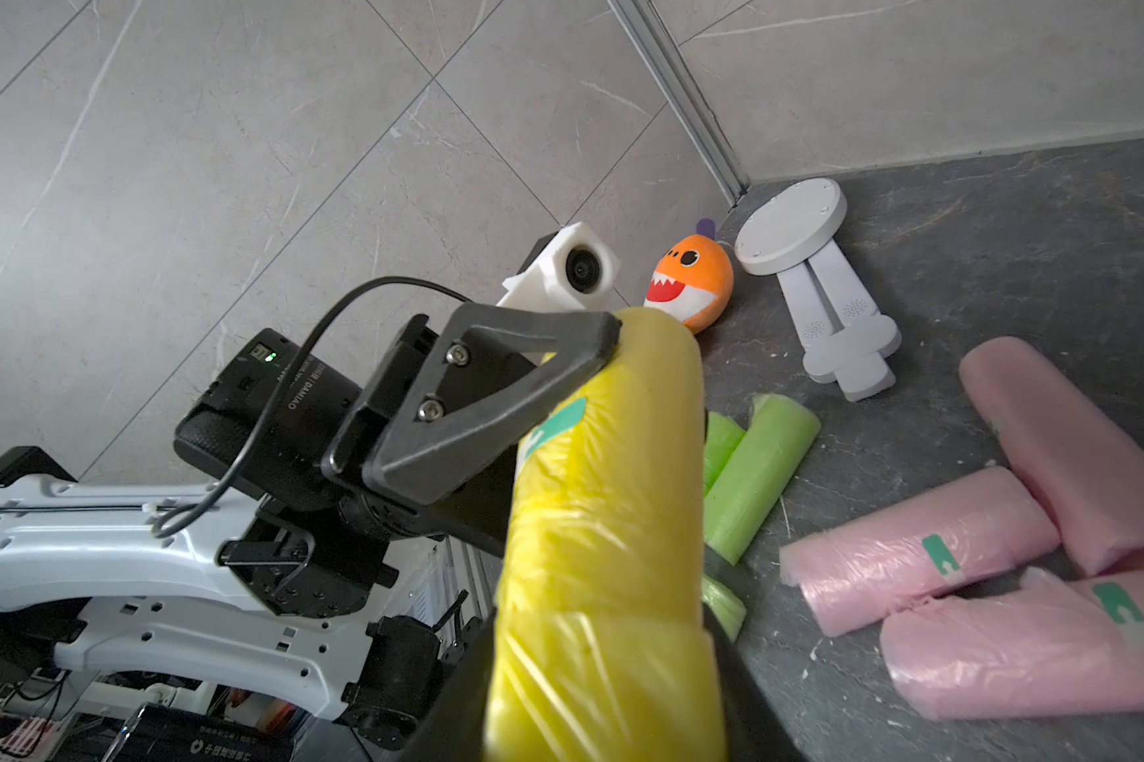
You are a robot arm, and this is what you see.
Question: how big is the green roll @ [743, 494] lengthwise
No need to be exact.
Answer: 13 cm.

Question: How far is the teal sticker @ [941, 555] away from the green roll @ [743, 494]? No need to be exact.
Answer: 14 cm.

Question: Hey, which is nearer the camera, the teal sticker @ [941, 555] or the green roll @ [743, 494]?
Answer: The teal sticker.

